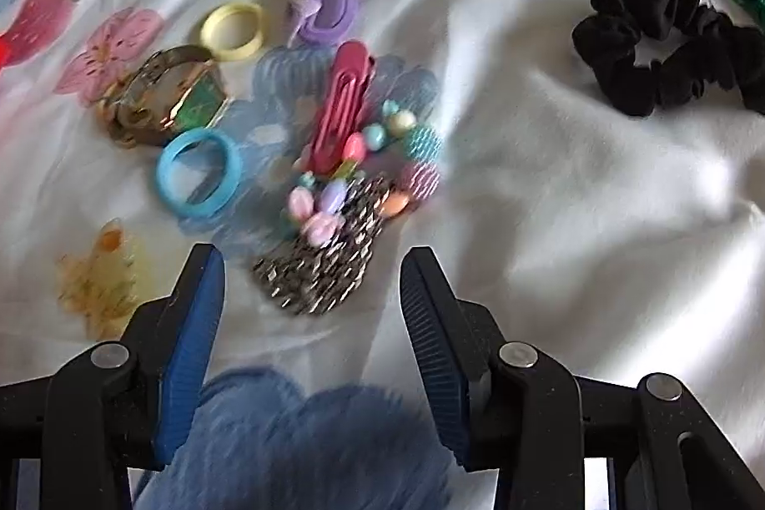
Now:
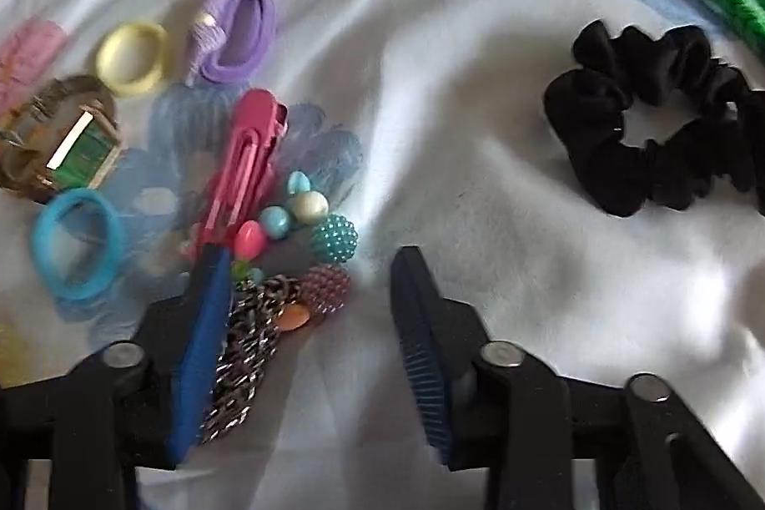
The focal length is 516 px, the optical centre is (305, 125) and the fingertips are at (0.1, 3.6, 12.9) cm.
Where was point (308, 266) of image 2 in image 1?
[403, 166]
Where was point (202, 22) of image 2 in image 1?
out of view
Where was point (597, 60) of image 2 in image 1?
[610, 7]
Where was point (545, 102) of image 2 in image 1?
[574, 40]
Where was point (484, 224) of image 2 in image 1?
[536, 125]
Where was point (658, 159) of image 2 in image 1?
[662, 73]
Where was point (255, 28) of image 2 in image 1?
[342, 1]
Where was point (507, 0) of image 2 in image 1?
out of view
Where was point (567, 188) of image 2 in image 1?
[597, 100]
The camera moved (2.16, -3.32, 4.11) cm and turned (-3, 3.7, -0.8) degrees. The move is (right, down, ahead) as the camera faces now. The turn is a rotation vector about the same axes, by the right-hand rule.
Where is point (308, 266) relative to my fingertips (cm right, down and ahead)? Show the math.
In image 1: (403, 166)
Lens distortion: small
With the camera's turn undone = (403, 166) rotated by (3, -3.7, 0.8) degrees = (368, 140)
Disparity in y = 140 - 266 = -126 px
Pixels from centre = 140 - 125 = 15 px
Depth = (focal length * move down - pixels from centre * move ahead) / disparity = (516 * (-3.32) - 15 * 4.11) / (-126) = (-1713.12 - 61.65) / (-126) = -1774.77 / (-126) = 14.1 cm
Right of the camera = (x - centre x) * depth / focal length = (308 - 305) * 14.1 / 516 = 0.1 cm
Down from the camera = (y - centre y) * depth / focal length = (266 - 125) * 14.1 / 516 = 3.9 cm
Offset = (right, down, depth) - fingertips = (0.1, 3.9, 14.1) - (0.1, 3.6, 12.9) = (0.0, 0.3, 1.2) cm
Is that point where the fingertips would close? maybe
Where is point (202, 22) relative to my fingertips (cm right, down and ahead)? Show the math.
In image 1: out of view, so can't triangulate
Estimated depth ≈ 18.9 cm
Right of the camera ≈ -3.9 cm
Down from the camera ≈ -3.9 cm
Offset = (right, down, depth) - fingertips = (-3.9, -3.9, 18.9) - (0.1, 3.6, 12.9) = (-4.0, -7.5, 6.0) cm
Is that point where the fingertips would close? no
